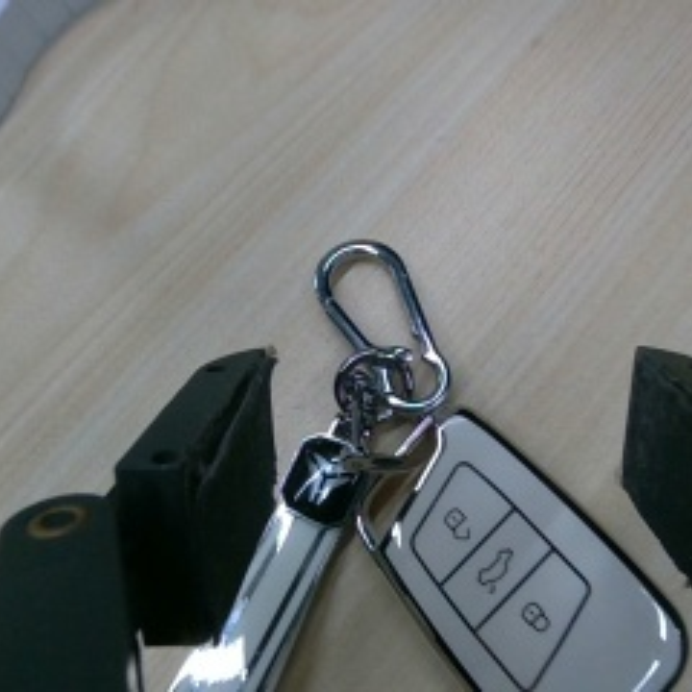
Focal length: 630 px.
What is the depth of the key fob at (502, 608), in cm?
12.1
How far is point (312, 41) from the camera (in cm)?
17.2
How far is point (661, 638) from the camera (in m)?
0.114
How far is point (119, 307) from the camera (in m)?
0.156
